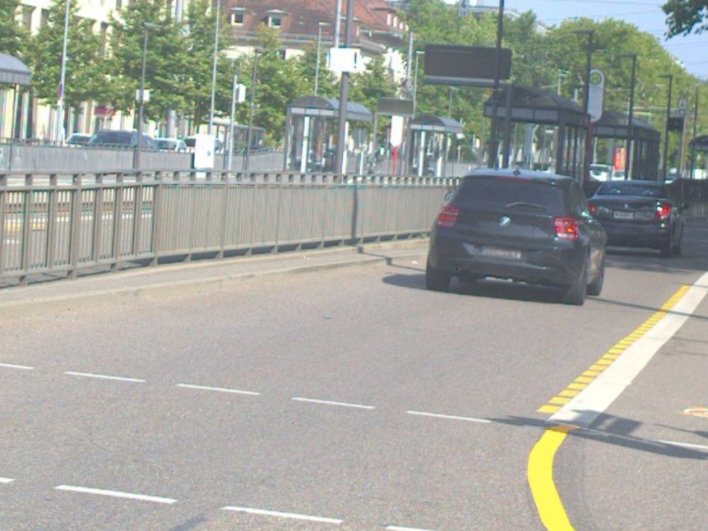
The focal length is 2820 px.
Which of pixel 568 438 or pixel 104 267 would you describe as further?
pixel 104 267

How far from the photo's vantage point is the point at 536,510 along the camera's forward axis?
36.8 ft

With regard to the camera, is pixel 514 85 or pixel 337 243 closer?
pixel 337 243

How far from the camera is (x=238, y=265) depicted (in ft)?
89.1

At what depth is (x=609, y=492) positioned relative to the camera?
12.0 m

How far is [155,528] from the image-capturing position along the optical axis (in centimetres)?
979

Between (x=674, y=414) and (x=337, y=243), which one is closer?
(x=674, y=414)

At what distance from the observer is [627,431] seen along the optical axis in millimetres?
14894

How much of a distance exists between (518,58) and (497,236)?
2437cm

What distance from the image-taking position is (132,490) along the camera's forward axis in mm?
10522

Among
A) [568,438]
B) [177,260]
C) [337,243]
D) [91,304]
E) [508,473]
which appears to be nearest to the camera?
[508,473]

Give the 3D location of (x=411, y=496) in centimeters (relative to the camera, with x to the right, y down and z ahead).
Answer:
(23, 91, 1118)

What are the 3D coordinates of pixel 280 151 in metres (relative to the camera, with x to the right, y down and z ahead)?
(-0.82, -1.27, 31.72)

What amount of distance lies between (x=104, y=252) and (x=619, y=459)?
11925 mm

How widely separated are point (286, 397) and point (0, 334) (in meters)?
2.82

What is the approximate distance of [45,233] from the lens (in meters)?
23.0

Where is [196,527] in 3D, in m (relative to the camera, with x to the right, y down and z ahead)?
(-0.55, 0.90, 9.79)

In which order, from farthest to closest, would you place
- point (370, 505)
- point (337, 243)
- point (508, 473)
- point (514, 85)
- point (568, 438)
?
point (514, 85), point (337, 243), point (568, 438), point (508, 473), point (370, 505)

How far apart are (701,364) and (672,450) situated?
6.27 meters

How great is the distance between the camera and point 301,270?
27.3 m

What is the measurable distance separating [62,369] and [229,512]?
487 centimetres

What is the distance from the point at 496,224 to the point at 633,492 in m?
18.4

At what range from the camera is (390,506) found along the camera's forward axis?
10.9 meters
